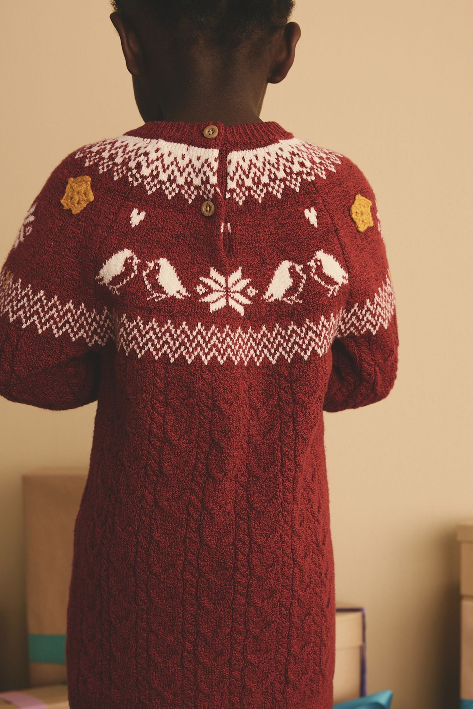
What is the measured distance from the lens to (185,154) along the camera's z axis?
771 mm

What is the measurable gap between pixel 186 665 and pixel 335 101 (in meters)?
1.19

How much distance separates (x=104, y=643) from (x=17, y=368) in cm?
24

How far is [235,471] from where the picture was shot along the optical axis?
777 mm

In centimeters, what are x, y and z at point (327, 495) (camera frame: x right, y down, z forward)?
(8, 13, 84)

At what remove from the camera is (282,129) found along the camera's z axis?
2.68 ft

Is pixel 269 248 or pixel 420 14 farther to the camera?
pixel 420 14

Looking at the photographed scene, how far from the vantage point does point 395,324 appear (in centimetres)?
89

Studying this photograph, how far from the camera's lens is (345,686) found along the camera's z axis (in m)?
1.57

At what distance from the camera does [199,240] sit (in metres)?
0.77

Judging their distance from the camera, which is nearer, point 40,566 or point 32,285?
point 32,285

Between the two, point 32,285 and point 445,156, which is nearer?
point 32,285

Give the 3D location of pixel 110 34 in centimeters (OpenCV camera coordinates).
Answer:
(-22, -57, 160)

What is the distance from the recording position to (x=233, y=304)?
2.51 ft

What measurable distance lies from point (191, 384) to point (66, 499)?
2.55ft

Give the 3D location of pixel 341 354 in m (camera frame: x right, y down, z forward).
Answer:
(0.10, 0.00, 0.89)

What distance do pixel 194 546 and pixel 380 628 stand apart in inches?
42.8

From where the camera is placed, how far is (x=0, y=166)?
1.60 m

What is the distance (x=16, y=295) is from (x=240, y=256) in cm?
19

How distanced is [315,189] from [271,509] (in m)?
0.28

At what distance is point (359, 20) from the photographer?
169cm
